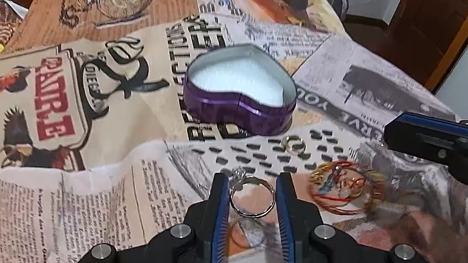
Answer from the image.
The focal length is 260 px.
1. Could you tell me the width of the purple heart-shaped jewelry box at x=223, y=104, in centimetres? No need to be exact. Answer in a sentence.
The purple heart-shaped jewelry box at x=223, y=104 measures 10 centimetres across.
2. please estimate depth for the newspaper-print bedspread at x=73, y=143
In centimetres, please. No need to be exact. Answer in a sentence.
The newspaper-print bedspread at x=73, y=143 has a depth from the camera of 19 centimetres.
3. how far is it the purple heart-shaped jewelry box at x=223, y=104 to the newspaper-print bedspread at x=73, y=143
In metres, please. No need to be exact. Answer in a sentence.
The distance of the purple heart-shaped jewelry box at x=223, y=104 from the newspaper-print bedspread at x=73, y=143 is about 0.14 metres.
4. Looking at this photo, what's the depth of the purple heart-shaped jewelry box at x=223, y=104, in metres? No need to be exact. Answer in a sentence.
In this image, the depth of the purple heart-shaped jewelry box at x=223, y=104 is roughly 0.22 metres.
